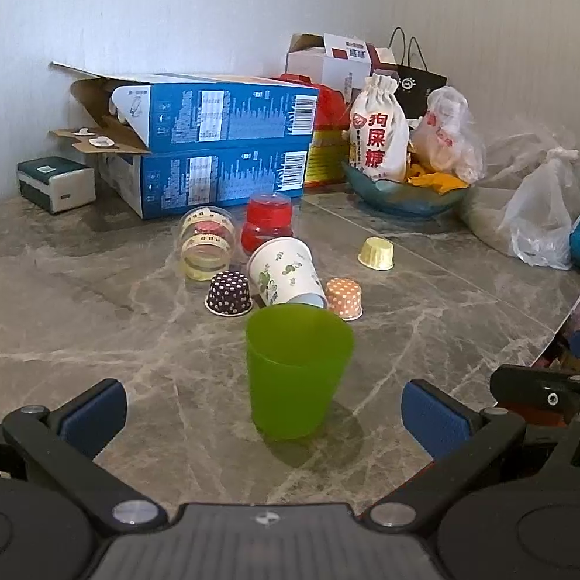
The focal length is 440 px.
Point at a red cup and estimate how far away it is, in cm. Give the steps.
Pixel: (268, 220)
Edges: (243, 224), (291, 223)
Apparent span = √((291 − 243)² + (224 − 223)²) = 48 px
Actual span ≈ 6.0 cm
Distance from the camera = focal length × actual span ÷ apparent span = 440 × 6.0 ÷ 48 = 55.0 cm
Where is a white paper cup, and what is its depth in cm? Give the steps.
Pixel: (285, 273)
Edges: (253, 289), (315, 268)
Apparent span = √((315 − 253)² + (289 − 268)²) = 65 px
Actual span ≈ 6.6 cm
Distance from the camera = focal length × actual span ÷ apparent span = 440 × 6.6 ÷ 65 = 44.7 cm
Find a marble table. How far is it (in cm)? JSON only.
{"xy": [76, 314], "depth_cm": 41.7}
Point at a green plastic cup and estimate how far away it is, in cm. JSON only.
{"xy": [297, 372], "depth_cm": 26.5}
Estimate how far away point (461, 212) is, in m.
0.728
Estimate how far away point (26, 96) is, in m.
0.638
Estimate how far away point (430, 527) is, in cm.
5.6
